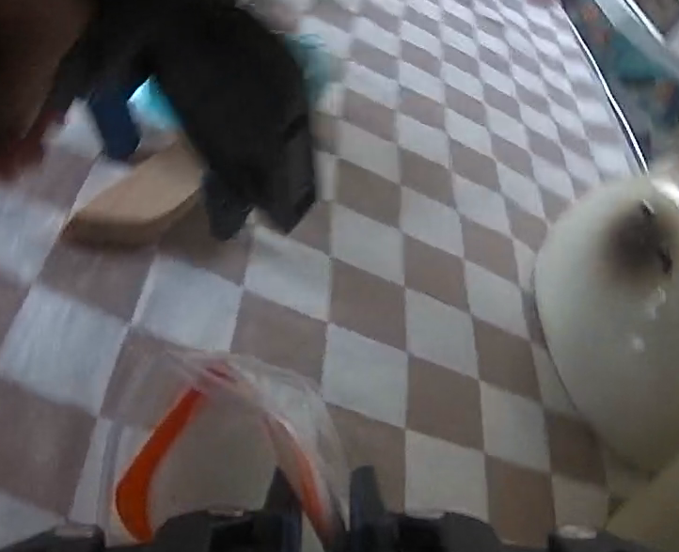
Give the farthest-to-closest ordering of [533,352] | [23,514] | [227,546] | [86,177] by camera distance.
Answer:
[533,352], [86,177], [23,514], [227,546]

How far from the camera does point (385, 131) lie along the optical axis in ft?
1.36

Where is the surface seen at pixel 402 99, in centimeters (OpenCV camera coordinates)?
(4.2, -11.8, 45.6)

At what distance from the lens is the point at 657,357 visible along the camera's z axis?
0.980 feet

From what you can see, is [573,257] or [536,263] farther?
[536,263]

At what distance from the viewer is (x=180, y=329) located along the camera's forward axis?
250 mm

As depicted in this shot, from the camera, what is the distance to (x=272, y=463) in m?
0.12

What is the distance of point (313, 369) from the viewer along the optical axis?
10.61 inches

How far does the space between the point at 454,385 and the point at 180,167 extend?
151mm

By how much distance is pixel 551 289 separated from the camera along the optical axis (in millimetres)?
363

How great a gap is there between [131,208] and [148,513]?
16.2 cm

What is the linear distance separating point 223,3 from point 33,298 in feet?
0.42

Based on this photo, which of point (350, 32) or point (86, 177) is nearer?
point (86, 177)

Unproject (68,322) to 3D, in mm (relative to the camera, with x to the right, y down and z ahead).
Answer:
(-93, 15, 228)

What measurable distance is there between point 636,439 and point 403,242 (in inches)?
5.96

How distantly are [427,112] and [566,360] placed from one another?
7.98 inches

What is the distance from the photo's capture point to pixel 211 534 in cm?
8.8

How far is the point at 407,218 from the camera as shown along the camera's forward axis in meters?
0.37

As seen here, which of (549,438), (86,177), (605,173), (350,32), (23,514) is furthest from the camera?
(605,173)

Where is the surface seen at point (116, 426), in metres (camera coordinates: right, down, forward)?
(-0.071, 0.048, 0.212)

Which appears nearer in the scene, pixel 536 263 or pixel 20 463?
pixel 20 463

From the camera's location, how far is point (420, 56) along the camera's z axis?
1.703 feet

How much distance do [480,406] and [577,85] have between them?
0.47 metres
